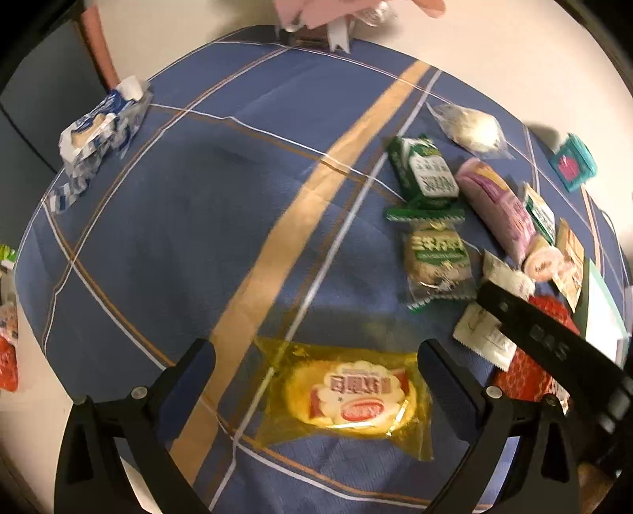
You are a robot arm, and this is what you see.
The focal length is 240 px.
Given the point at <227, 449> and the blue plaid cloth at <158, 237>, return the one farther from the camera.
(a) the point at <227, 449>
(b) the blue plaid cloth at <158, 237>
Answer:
(b)
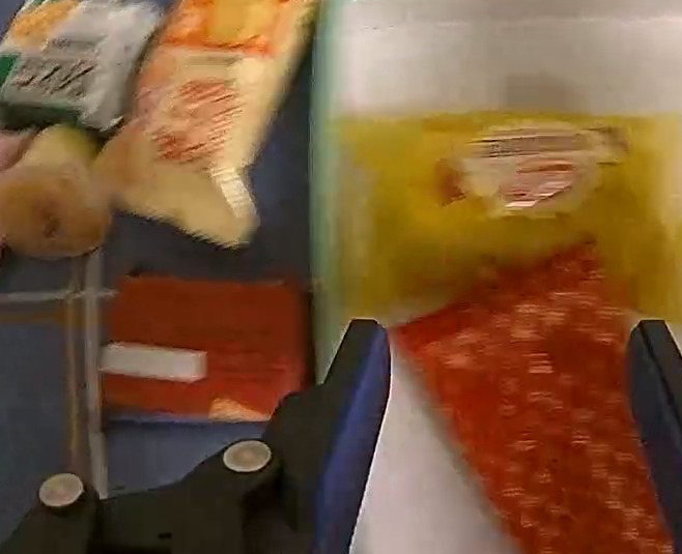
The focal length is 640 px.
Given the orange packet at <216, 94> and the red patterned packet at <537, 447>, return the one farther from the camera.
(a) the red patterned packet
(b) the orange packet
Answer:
(b)
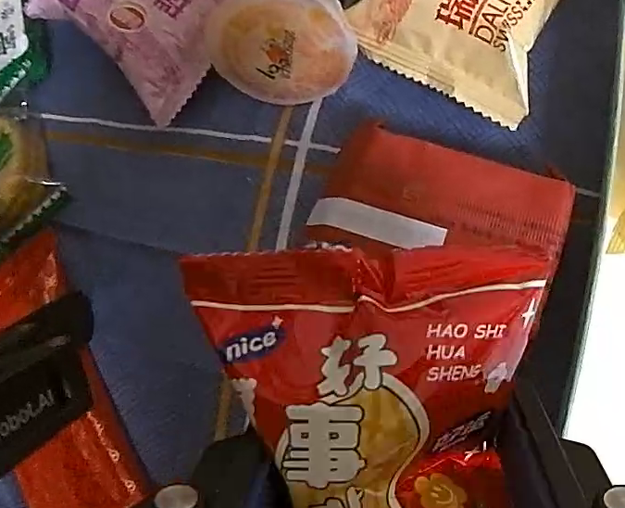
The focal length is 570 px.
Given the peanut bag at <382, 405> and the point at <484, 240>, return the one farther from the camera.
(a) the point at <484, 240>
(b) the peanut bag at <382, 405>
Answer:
(a)
